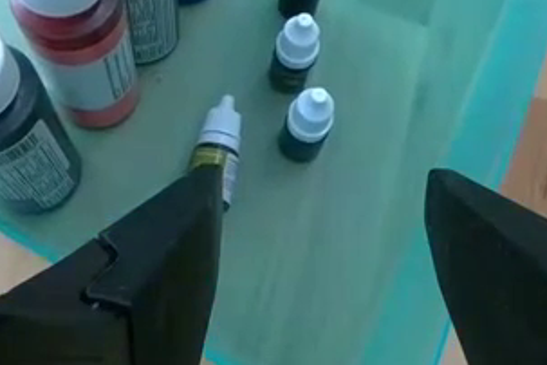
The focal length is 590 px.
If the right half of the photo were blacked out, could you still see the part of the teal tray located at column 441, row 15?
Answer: No
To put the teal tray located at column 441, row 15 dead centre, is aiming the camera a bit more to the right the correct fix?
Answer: Yes
